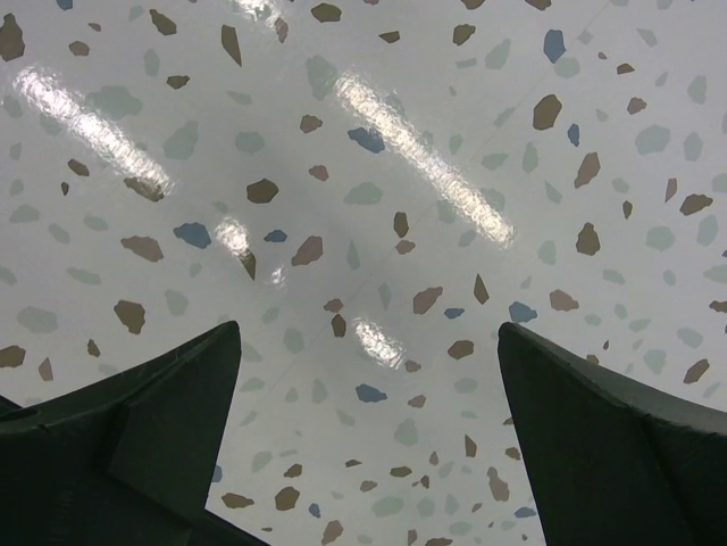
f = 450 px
Query: What distance is the spot at (540,424) from the camera at? Tell me briefly.
Result: 11.4cm.
Query: Depth reading at the spot at (323,462)? Tell me briefly.
Result: 27.8cm or so.
Query: Relative to the camera, is the spot at (174,187) nearer than the spot at (554,369)?
Result: Nope
Query: Give the depth of the spot at (297,342) relative to the camera. Answer in a sentence.
Result: That's 25.4cm.
Query: Now find how far the spot at (323,462) is from the spot at (297,342). Tell me briefly.
Result: 8.2cm or so.
Query: More than 15cm between the camera and the spot at (445,247)?
Result: Yep
Query: Now find how far the spot at (174,187) is from the spot at (540,424). Answer in a sentence.
Result: I get 19.9cm.
